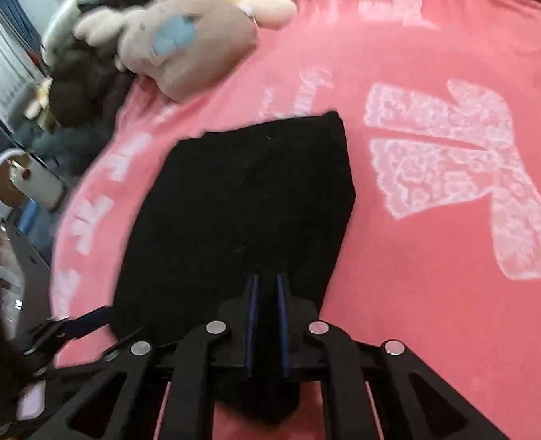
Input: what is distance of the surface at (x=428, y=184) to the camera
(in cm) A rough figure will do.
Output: 18 cm
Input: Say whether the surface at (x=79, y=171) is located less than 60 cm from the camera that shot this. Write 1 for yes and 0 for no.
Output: 0
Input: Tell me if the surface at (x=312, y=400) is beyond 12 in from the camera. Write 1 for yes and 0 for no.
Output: 0
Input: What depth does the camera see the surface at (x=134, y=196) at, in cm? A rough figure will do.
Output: 36 cm
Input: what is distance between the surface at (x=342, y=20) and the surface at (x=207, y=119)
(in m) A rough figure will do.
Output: 0.45 m
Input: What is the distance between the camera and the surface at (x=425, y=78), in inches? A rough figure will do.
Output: 10 in
